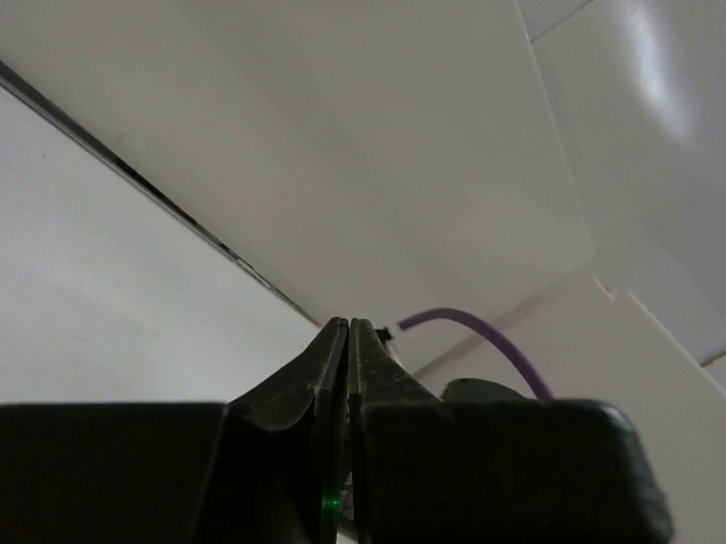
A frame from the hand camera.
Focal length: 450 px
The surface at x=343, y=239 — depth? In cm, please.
80.0 cm
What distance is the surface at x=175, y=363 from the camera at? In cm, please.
48.3 cm
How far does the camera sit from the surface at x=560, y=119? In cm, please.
74.6 cm
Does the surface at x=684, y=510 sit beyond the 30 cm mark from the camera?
yes
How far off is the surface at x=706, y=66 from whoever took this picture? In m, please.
0.744 m
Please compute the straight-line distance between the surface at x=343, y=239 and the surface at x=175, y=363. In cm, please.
39.3 cm
